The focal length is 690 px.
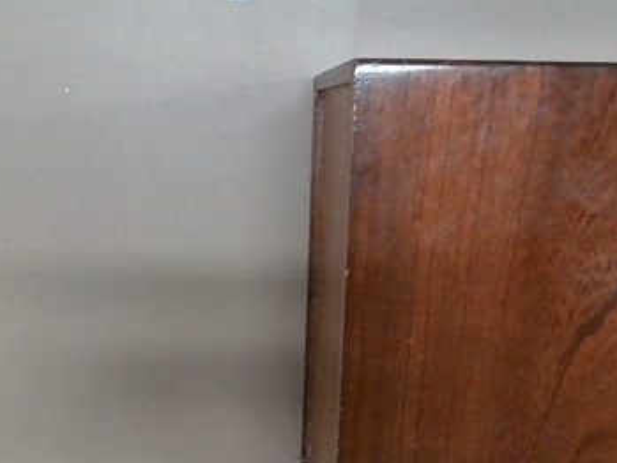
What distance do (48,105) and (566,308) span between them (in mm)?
408

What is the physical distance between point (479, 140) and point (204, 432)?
373 mm

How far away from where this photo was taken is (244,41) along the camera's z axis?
0.548 meters

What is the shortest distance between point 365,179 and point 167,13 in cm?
26.6

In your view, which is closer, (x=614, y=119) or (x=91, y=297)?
(x=614, y=119)

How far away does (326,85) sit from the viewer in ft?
1.582

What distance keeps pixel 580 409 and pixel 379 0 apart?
0.334 m

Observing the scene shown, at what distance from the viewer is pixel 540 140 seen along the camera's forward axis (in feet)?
1.223

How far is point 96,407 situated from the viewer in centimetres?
58.9

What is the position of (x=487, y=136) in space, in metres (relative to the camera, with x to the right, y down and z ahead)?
(0.091, -0.049, 0.369)

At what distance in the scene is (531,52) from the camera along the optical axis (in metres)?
0.574

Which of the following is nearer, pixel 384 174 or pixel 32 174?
pixel 384 174

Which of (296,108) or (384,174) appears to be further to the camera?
(296,108)

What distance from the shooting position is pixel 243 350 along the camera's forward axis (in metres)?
0.594

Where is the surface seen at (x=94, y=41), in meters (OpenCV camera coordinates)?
(-0.172, -0.153, 0.535)

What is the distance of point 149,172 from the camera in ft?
1.832

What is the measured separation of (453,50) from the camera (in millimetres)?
567

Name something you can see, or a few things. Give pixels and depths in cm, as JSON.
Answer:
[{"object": "box", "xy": [548, 347], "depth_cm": 39.4}]
